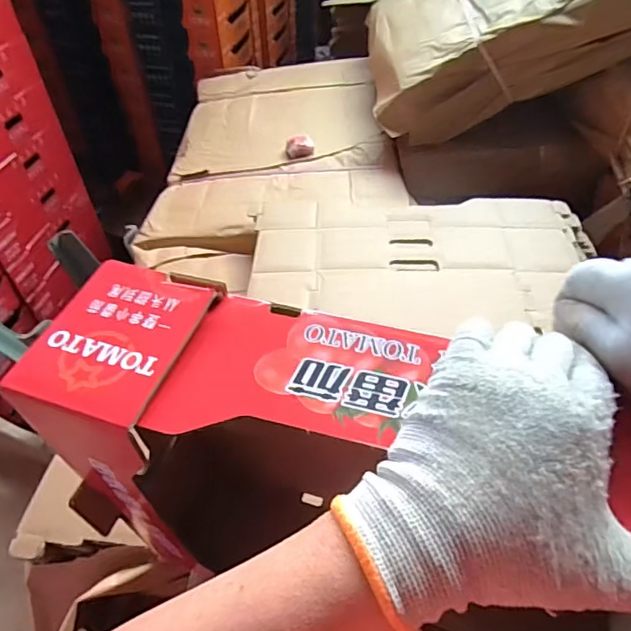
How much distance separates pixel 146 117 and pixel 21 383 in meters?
1.61

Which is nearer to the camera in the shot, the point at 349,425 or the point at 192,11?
the point at 349,425

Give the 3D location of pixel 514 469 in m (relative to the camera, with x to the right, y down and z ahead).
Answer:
(0.074, 0.057, 0.191)

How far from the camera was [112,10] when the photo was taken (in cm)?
150.6

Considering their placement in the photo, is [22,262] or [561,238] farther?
[22,262]

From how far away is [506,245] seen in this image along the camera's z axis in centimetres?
77.8

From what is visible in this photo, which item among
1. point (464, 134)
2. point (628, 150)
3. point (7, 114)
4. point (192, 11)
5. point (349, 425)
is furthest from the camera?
point (192, 11)

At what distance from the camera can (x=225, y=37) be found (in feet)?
5.06

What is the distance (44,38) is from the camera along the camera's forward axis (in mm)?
1583

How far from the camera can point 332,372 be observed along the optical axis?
0.879ft

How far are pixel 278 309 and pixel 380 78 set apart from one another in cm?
95.2

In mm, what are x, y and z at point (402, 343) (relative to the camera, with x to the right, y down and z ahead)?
(47, 15, 278)

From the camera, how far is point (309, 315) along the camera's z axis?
0.966 ft

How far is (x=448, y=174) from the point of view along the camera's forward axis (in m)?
1.05

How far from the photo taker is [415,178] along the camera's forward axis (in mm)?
1060

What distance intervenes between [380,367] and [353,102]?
3.433 ft

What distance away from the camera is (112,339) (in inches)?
11.13

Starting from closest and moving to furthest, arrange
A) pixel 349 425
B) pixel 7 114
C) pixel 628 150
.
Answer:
pixel 349 425
pixel 628 150
pixel 7 114

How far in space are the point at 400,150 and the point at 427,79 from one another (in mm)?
147

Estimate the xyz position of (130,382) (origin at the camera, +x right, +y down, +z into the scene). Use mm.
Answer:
(-95, 34, 263)

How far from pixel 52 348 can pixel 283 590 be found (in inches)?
7.11

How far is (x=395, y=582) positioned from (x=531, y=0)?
1.06 meters
